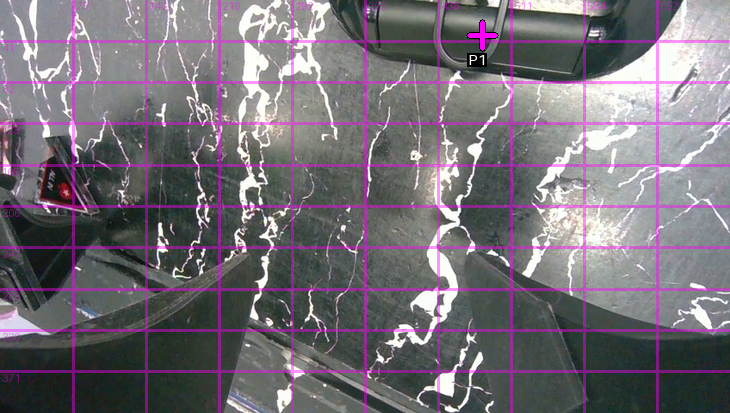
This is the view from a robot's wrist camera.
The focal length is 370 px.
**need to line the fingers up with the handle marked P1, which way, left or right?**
right

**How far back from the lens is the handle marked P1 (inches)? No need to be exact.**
6

